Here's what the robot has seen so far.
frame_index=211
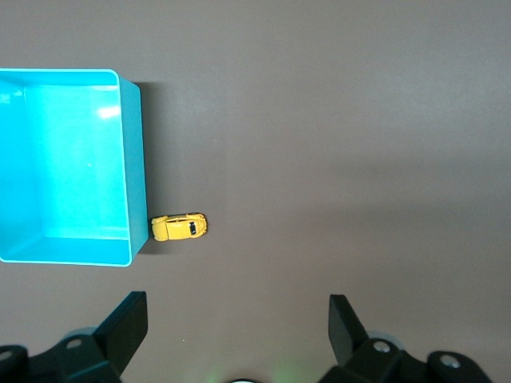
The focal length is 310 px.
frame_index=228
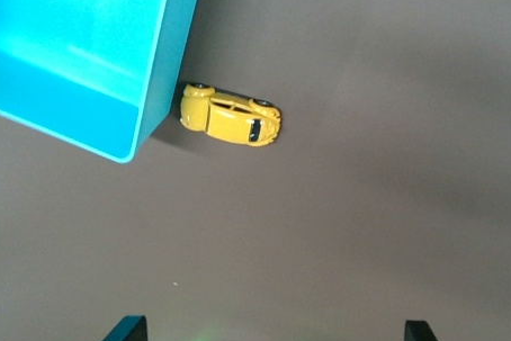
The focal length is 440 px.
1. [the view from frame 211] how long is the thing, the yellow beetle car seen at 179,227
10.9 centimeters
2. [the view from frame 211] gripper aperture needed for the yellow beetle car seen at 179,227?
4.7 centimeters
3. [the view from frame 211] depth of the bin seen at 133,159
53.9 centimeters
